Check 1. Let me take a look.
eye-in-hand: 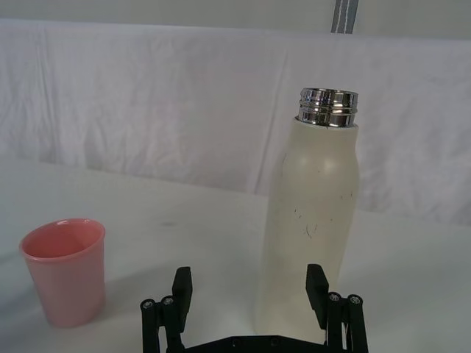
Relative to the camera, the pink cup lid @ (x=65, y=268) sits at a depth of 23.8 cm.
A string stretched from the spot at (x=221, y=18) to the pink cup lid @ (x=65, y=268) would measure 74.2 cm.
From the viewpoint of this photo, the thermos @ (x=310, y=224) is 20.5 cm away.
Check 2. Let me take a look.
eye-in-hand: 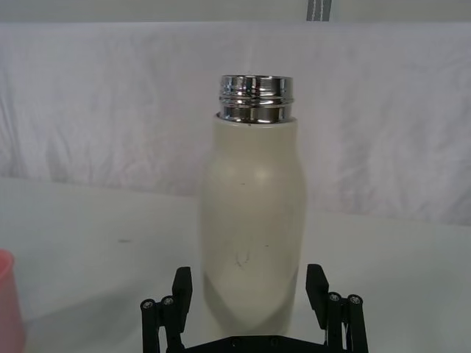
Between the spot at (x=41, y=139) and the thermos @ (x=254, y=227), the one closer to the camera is the thermos @ (x=254, y=227).
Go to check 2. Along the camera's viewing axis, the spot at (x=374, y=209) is 54.8 cm out.
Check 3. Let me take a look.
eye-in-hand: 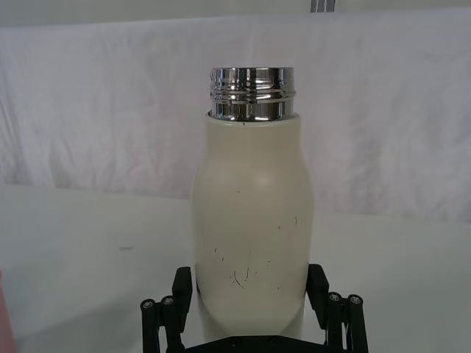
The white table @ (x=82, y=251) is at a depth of 38.4 cm.
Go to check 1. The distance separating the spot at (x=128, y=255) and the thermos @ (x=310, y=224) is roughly 26.6 cm.
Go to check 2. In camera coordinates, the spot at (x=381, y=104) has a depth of 48.7 cm.
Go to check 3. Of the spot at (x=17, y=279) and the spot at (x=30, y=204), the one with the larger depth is the spot at (x=30, y=204).
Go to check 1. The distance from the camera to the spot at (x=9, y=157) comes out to 75.5 cm.
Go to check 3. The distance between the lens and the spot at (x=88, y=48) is 53.5 cm.
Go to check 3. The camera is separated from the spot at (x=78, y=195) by 55.5 cm.
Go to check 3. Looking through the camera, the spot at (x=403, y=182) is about 50.1 cm away.
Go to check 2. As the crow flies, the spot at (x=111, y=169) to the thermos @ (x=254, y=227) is 56.1 cm.
